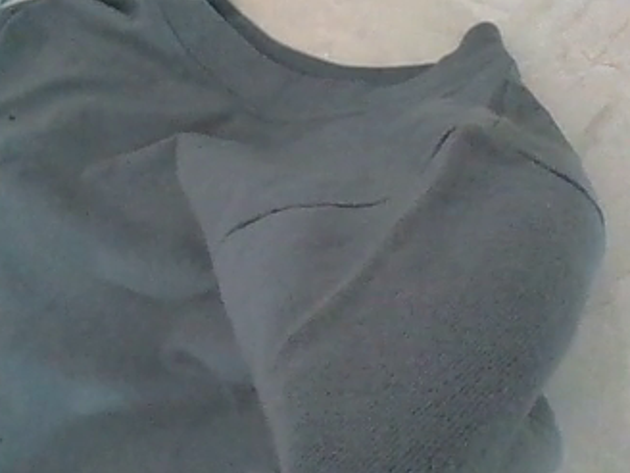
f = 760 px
[request] What's the z-distance of the point at (68, 183) from the camera? Tell me briefly.
[reply] 409 mm from the camera.
[request] How far does the camera sit from the point at (294, 35)? Tell me briefly.
[reply] Depth: 412 mm.
[request] What distance separates the point at (294, 35) from the point at (152, 172)? Tell me briefly.
[reply] Approximately 105 mm.
